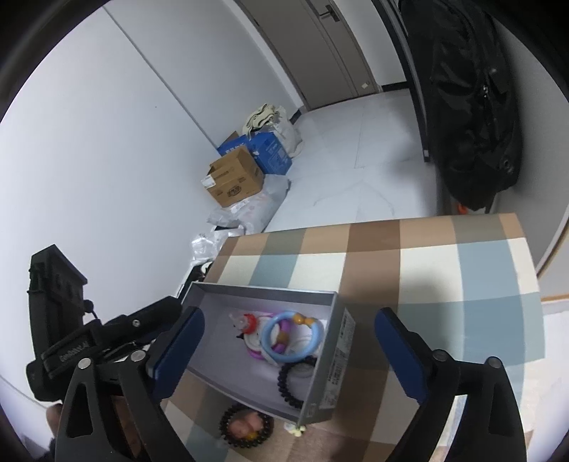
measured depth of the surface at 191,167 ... 1065mm
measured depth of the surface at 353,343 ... 176mm
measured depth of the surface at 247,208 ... 1054mm
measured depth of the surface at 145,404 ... 41mm
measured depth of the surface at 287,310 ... 210mm
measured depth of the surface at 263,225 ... 1066mm
